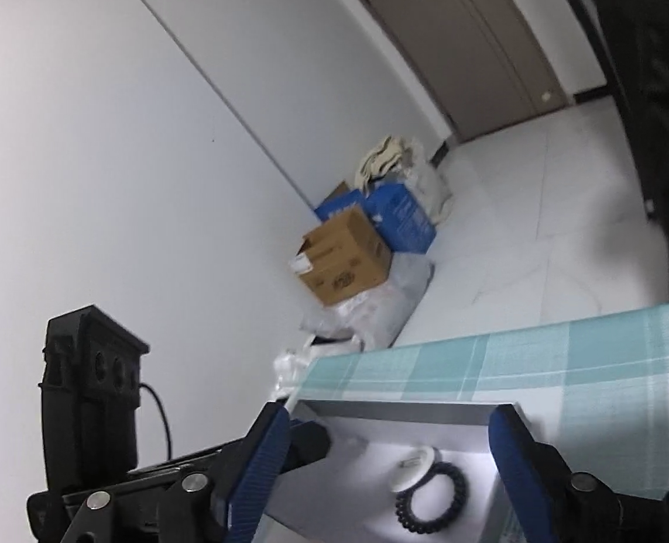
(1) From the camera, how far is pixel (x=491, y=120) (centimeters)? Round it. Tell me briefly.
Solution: It's roughly 210 cm from the lens.
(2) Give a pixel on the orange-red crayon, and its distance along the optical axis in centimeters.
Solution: This image doesn't seem to have an orange-red crayon in it.
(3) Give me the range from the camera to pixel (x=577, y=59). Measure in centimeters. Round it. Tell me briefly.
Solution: I'd say 150 cm.
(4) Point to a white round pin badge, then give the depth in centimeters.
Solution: (x=410, y=471), 21 cm
